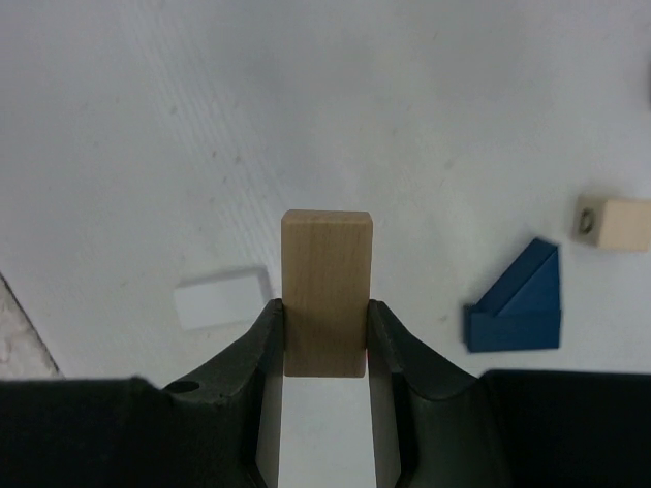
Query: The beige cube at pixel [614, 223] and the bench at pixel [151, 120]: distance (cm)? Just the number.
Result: 28.2
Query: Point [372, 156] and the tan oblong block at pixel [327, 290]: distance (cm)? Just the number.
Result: 13.8
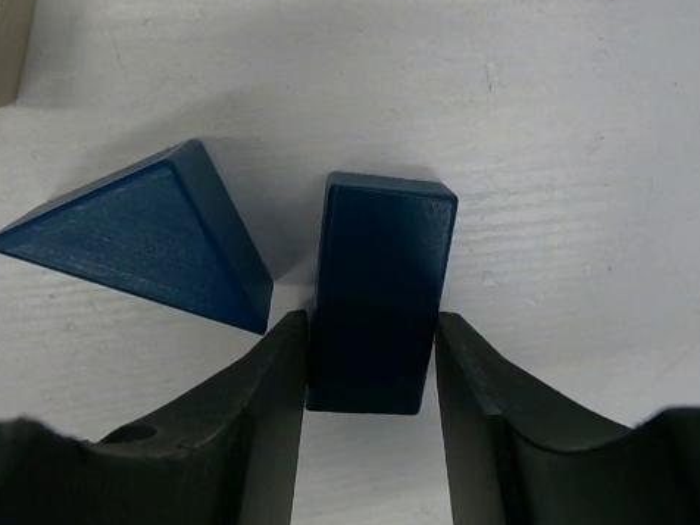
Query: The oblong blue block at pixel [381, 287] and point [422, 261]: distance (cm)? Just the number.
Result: 1.1
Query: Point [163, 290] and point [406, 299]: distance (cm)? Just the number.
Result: 5.3
